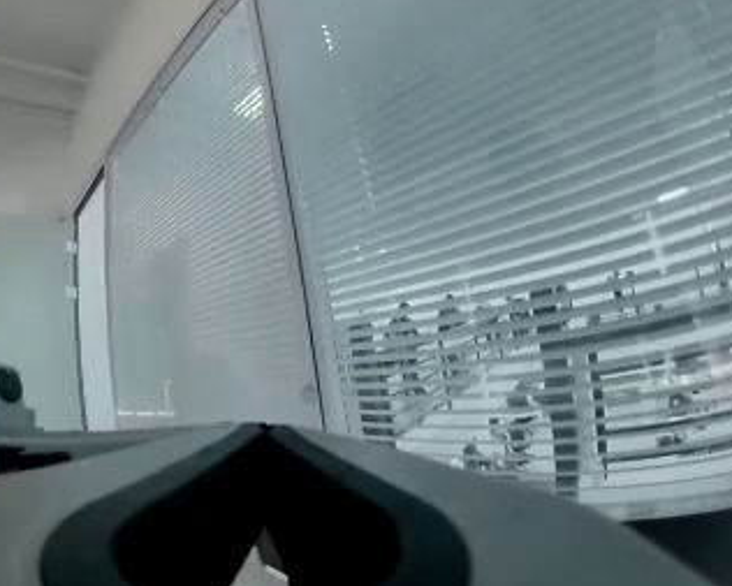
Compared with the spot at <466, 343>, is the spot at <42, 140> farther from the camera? yes
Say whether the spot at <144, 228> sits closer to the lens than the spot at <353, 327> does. no
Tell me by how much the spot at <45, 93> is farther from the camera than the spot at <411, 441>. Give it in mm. 988 mm
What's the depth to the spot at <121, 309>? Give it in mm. 1141 mm
